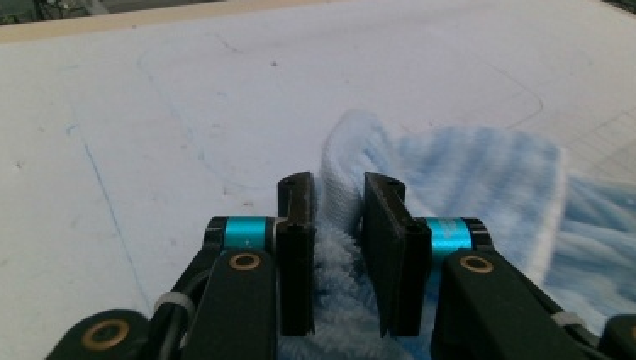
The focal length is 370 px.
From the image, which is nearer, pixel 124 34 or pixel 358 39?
pixel 124 34

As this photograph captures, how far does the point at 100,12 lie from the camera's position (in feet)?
4.922

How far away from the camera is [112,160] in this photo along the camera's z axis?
0.197 m

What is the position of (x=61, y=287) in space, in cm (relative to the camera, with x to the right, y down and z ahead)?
(-10.6, 4.4, 14.5)

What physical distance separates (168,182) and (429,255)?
6.03 inches

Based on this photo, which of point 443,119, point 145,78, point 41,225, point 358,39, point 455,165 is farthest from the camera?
point 358,39

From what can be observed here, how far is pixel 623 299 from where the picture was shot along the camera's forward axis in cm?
18.1

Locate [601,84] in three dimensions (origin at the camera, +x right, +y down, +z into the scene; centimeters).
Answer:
(26.7, -9.0, 35.8)

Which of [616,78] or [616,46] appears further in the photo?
[616,46]

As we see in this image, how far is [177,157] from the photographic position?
20.7cm

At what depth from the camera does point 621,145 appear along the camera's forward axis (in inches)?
11.32

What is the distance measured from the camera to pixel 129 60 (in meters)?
0.266

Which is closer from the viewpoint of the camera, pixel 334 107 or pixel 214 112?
pixel 214 112

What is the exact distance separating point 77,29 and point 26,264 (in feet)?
0.714

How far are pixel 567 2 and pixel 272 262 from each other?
0.632 m

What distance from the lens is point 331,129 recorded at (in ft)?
0.804

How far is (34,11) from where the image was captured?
4.010ft

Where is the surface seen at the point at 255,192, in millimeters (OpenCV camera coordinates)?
(-34, 7, 197)

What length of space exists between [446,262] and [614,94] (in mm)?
381

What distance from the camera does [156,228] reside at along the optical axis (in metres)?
0.172

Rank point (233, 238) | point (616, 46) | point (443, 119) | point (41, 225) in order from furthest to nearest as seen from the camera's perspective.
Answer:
point (616, 46), point (443, 119), point (41, 225), point (233, 238)

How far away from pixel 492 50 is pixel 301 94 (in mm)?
223

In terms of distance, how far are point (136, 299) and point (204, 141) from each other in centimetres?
10.1
